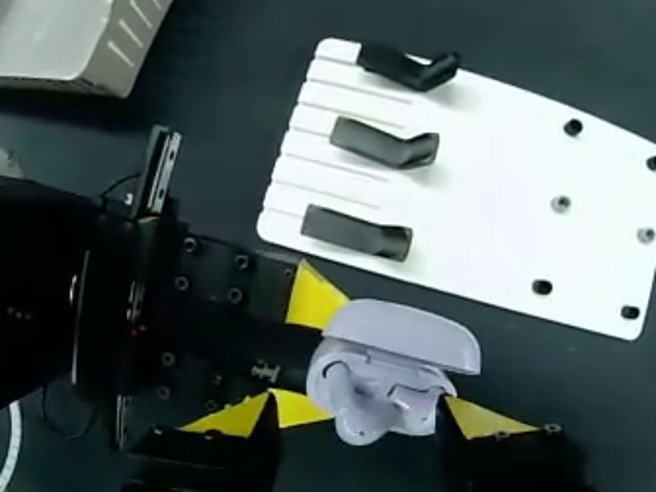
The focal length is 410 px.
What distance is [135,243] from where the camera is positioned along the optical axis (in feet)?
0.446

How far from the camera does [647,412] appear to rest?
0.797 feet

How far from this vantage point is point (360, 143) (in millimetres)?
253

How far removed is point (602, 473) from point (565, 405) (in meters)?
0.084

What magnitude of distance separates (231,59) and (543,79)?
250mm

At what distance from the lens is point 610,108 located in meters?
0.262

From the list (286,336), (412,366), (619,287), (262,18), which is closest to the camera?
(412,366)

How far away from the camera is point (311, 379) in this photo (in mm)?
125

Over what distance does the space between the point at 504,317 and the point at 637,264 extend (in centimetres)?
11.6

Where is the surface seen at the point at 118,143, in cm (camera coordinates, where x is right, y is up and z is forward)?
(-18.2, 8.7, 31.5)

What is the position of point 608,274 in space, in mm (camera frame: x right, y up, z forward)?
(202, -21, 249)

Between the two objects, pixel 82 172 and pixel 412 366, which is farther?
pixel 82 172

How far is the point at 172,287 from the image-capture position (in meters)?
0.143

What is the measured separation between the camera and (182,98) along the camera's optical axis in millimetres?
309

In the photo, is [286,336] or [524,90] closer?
[286,336]

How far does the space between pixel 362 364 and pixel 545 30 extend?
31.2 centimetres

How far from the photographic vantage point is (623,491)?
241 millimetres

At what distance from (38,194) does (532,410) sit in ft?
1.043

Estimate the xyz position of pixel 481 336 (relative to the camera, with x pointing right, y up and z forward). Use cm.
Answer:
(10.6, -6.4, 26.7)

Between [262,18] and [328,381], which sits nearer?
[328,381]

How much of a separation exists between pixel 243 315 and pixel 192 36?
0.930ft

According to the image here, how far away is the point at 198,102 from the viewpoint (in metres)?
0.307

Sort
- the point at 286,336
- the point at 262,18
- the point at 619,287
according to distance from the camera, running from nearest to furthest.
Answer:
the point at 286,336 < the point at 619,287 < the point at 262,18
